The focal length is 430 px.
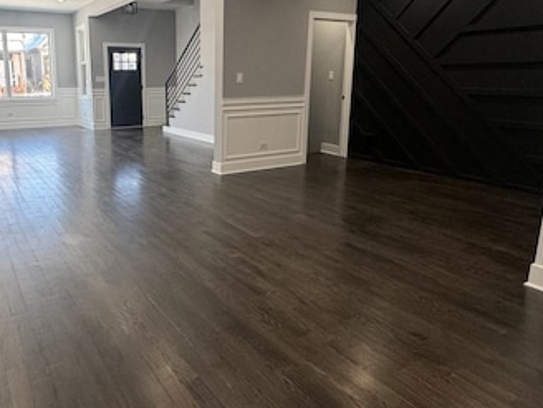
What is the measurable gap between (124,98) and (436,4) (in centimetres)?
664

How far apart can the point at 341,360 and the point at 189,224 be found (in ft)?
6.24

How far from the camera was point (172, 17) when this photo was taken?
9628 mm

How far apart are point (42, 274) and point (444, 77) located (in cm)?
512

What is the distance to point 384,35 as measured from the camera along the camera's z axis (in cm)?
612

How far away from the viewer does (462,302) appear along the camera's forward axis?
279 centimetres

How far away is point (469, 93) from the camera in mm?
5546

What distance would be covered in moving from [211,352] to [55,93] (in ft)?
31.7

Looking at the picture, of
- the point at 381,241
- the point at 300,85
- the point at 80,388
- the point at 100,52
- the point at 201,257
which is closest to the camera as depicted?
the point at 80,388

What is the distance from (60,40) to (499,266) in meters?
9.98

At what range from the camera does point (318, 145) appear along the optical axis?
7375mm

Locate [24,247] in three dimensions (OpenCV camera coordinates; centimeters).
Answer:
(-185, 33, 294)

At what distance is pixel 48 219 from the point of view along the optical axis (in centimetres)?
353

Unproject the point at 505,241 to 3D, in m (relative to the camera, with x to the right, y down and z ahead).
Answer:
(1.71, 0.25, 3.84)

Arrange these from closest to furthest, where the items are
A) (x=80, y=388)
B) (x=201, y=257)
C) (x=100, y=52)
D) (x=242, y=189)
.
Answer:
(x=80, y=388) → (x=201, y=257) → (x=242, y=189) → (x=100, y=52)

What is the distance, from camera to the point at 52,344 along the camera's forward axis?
6.46 ft

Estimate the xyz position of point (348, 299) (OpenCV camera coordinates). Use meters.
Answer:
(0.39, 0.53, 2.70)

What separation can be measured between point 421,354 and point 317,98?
5.45 metres

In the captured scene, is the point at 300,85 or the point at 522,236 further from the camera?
the point at 300,85

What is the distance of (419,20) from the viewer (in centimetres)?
575

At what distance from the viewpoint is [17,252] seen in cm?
286

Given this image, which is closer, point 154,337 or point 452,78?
point 154,337

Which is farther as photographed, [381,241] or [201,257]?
[381,241]
